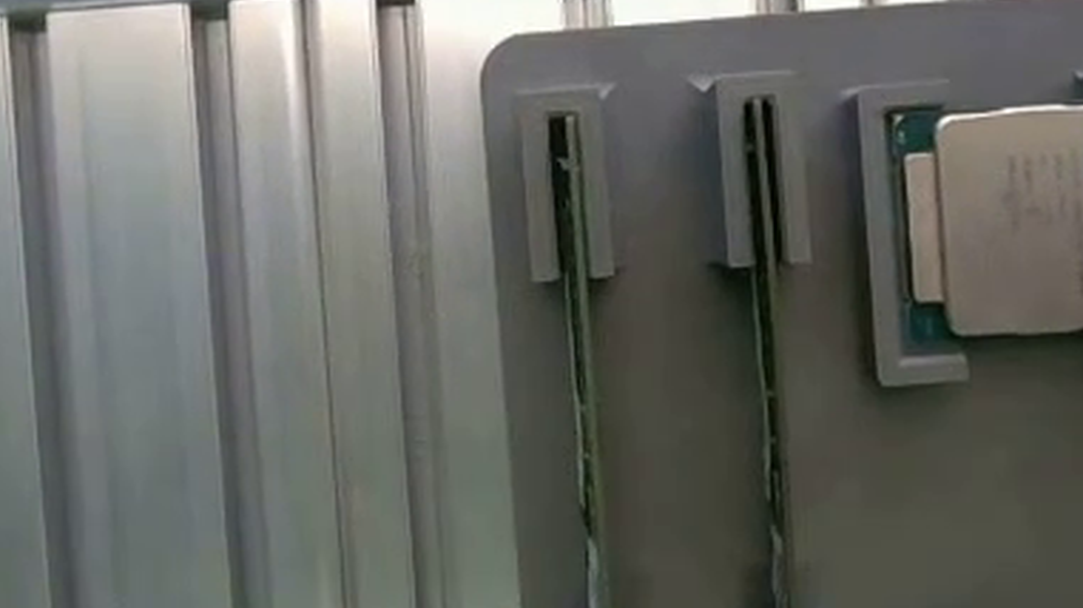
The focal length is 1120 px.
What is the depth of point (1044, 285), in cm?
21.2
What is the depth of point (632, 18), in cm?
23.4
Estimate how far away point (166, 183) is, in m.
0.238
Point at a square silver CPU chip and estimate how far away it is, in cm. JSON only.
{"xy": [1038, 208], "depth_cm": 21.2}
